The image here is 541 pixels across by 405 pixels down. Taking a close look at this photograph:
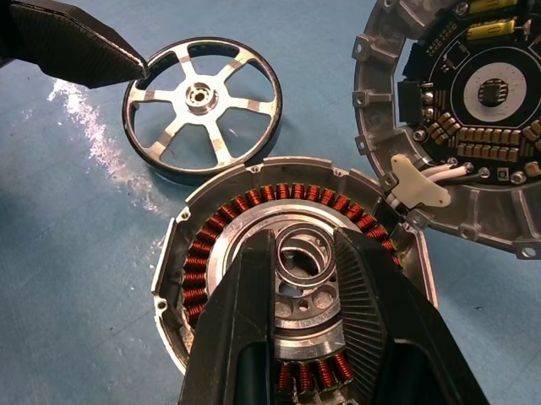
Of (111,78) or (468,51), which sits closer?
(468,51)

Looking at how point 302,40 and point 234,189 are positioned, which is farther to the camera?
point 302,40

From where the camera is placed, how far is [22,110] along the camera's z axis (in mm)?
226

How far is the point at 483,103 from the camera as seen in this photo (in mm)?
99

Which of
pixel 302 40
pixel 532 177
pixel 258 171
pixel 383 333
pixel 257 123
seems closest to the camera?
pixel 383 333

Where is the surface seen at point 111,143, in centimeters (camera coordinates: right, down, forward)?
(-9.3, -3.5, 20.2)

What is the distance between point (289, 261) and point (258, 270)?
0.171ft

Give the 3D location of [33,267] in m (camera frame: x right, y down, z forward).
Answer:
(-0.110, 0.031, 0.157)

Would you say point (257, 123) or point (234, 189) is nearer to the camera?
point (234, 189)

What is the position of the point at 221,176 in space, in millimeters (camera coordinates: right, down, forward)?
(-18, -10, 137)

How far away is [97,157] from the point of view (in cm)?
19.7

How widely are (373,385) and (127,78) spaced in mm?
136

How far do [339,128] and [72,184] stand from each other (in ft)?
0.51

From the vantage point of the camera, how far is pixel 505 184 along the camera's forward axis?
3.92 inches

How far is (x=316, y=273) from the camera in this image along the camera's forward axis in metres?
0.12

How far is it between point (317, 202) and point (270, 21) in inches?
7.65

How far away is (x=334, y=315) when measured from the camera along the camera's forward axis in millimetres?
107

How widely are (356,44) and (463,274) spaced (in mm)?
106

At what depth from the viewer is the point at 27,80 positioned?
0.804 ft

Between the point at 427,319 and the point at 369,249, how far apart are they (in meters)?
0.02

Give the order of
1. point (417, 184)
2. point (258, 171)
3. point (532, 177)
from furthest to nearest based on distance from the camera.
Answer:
1. point (258, 171)
2. point (417, 184)
3. point (532, 177)

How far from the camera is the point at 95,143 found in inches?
8.01

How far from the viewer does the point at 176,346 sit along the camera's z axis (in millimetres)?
101
